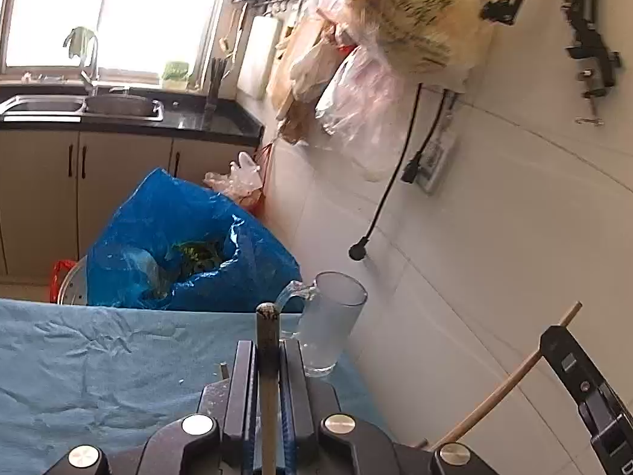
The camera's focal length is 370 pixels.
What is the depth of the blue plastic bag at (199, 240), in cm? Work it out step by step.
Real size ≈ 40.5 cm
Opposite edges: (101, 236), (283, 245)
Size in the image = √((283 - 101)² + (245 - 236)²) = 182 px
Distance = focal length × real size / size in the image = 370 × 40.5 / 182 = 82.3 cm
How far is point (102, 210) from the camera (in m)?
1.391
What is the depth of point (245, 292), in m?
0.710
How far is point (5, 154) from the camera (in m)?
1.124
